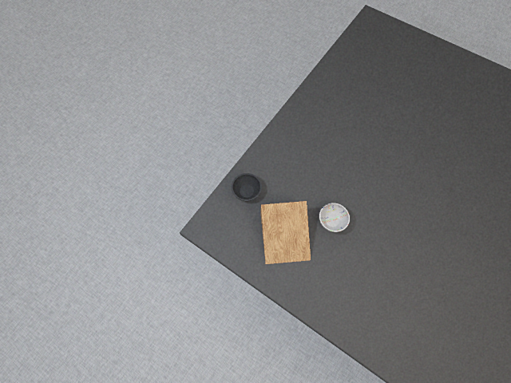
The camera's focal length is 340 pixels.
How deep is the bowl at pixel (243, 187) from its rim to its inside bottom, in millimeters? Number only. 31
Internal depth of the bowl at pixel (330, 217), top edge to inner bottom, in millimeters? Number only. 30
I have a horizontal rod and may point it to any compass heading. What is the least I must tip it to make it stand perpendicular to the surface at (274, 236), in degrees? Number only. 64
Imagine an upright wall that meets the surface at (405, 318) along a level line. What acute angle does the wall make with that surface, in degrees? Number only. 90
